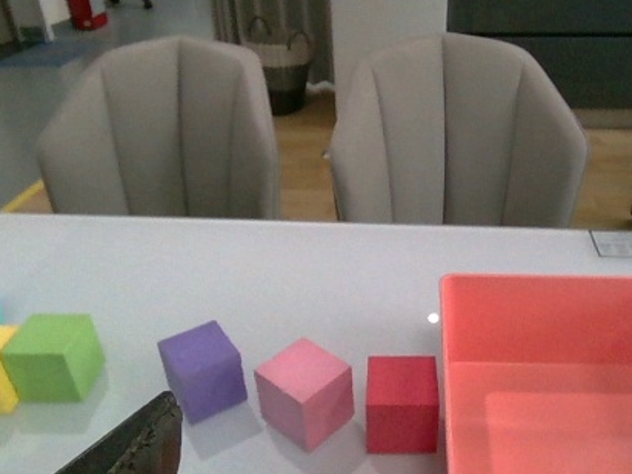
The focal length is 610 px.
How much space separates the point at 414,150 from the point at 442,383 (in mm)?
545

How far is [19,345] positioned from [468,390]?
42.7cm

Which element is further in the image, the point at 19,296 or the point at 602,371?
the point at 19,296

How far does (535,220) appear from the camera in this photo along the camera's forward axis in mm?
1039

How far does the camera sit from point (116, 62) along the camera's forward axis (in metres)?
1.205

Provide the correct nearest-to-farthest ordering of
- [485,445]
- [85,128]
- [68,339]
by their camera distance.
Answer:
[485,445] → [68,339] → [85,128]

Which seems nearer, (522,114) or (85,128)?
(522,114)

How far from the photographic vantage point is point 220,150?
1169 mm

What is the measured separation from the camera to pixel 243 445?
1.811 feet

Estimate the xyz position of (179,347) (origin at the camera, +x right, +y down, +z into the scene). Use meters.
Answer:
(-0.126, 0.103, 0.582)

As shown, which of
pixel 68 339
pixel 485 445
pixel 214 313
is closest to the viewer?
pixel 485 445

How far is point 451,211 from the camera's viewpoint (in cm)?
108.2

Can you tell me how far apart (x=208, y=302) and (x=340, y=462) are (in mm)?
298

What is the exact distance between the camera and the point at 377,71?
1029 mm

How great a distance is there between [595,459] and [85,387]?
0.486 meters

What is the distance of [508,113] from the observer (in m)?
1.027

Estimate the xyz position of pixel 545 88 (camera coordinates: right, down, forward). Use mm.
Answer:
(381, -247, 1001)

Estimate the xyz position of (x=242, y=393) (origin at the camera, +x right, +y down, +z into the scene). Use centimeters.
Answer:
(-7.0, 15.1, 59.3)

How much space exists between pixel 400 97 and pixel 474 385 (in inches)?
23.18

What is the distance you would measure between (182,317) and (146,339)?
1.95 inches

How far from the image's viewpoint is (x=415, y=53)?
1.030 m

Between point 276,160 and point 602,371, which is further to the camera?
point 276,160

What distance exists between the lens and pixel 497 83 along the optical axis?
3.355 ft
